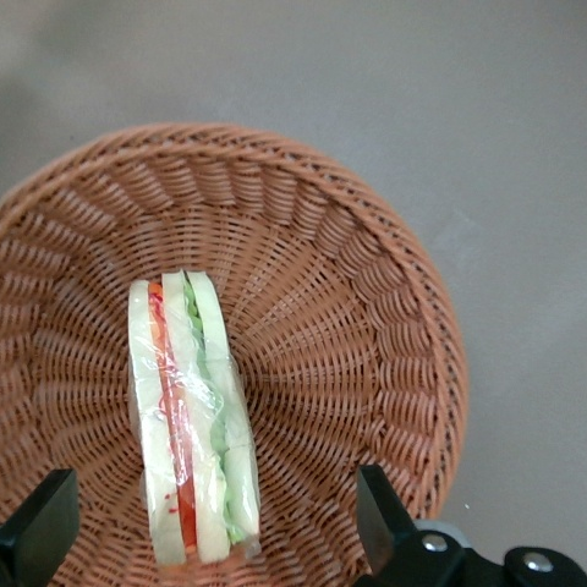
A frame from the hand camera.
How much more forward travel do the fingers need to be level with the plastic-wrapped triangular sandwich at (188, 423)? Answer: Approx. 2.0 in.
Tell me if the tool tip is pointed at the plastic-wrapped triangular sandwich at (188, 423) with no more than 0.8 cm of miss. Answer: No
